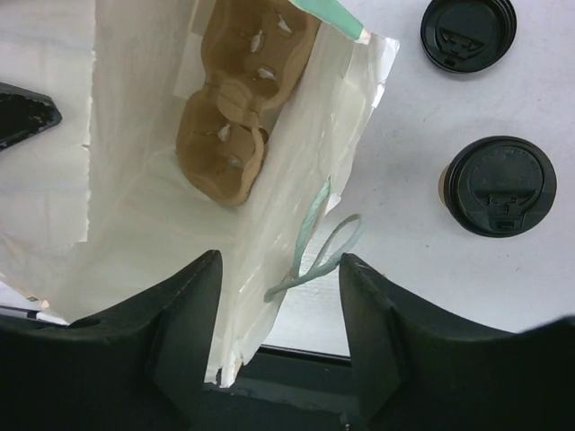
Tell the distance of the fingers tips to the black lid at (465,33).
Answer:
Estimated at 36.1 cm.
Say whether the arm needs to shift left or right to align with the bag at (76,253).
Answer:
My answer: left.
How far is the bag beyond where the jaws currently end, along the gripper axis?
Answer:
4.2 cm from the fingertips.
